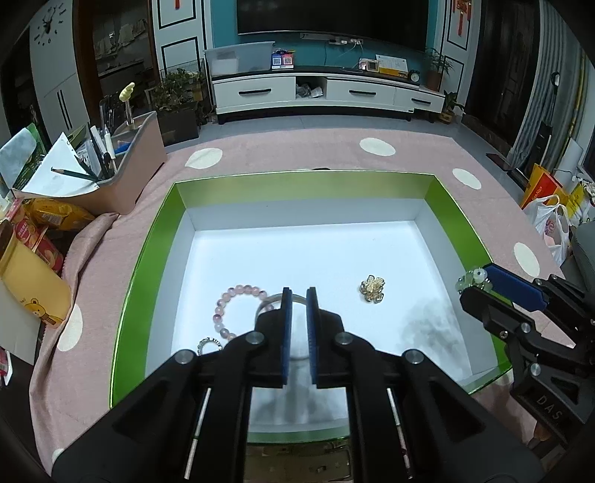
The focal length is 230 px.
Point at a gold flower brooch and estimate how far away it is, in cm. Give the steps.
Location: (372, 288)
Edges: (368, 302), (375, 277)
Size in the image = sqrt((375 - 368)^2 + (302 - 277)^2) = 26 px
Real size ≈ 2.3 cm
Depth = focal length * real size / size in the image = 230 * 2.3 / 26 = 20.3 cm
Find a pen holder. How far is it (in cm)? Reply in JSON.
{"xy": [123, 171], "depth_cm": 24.9}
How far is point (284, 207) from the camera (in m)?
0.232
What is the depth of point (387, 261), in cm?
22.5
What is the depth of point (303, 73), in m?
1.356
